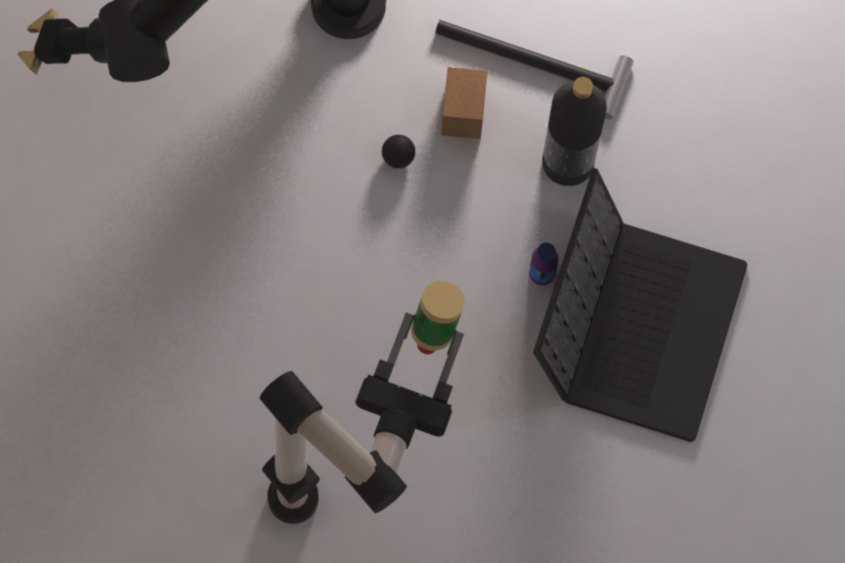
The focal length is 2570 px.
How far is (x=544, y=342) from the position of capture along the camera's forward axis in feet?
13.12

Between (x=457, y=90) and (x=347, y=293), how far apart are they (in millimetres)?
384

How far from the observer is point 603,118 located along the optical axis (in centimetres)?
408.1

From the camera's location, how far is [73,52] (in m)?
4.19

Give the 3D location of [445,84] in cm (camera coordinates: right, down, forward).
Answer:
(3.9, -32.6, 426.1)

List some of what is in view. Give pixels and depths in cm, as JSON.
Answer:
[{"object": "bottle", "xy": [437, 316], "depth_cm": 376.4}, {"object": "box", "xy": [464, 103], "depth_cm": 425.0}]

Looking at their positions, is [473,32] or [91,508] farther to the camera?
[473,32]

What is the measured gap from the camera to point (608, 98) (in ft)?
14.17

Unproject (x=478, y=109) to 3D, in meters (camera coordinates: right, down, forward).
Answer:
(0.092, -0.284, 4.246)

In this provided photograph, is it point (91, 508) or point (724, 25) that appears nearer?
point (91, 508)

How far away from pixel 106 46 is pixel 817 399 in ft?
4.19

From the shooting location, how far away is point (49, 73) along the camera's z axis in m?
4.34

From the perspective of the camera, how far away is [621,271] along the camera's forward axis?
13.875 ft

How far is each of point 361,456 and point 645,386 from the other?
2.242 feet

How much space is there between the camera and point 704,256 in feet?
13.92

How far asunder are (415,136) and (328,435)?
0.83 m

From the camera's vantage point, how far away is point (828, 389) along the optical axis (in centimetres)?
418.2
